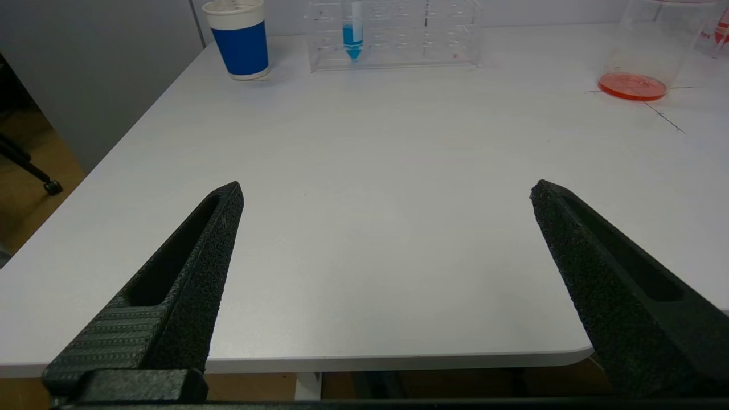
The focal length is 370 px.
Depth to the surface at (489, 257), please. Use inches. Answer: 10.3
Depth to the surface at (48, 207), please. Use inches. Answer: 61.8
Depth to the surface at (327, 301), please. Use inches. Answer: 9.6
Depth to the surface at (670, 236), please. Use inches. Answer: 10.5
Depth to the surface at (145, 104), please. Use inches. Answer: 32.0
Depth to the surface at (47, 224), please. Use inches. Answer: 12.5
